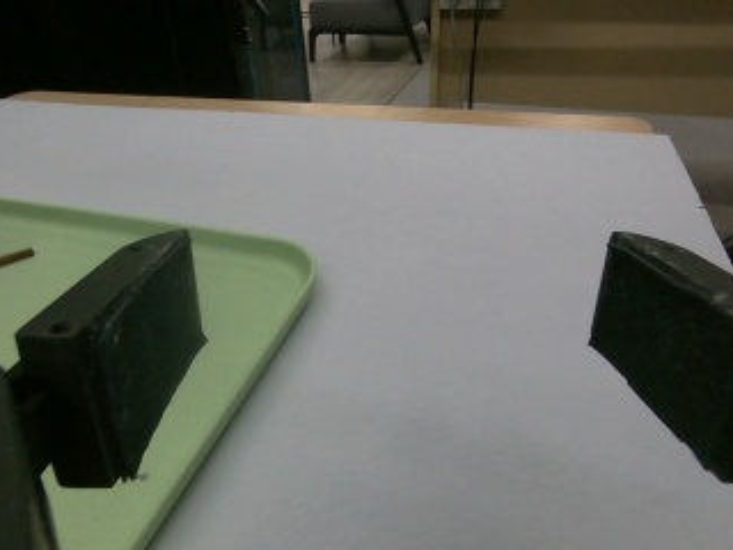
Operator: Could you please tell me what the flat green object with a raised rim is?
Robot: A tray
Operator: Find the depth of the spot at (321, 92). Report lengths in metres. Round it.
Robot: 2.69
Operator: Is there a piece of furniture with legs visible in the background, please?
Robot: Yes, there is.
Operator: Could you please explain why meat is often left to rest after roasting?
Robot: Resting helps the meat keep more of its juices when it is cut.
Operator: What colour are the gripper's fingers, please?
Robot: Black
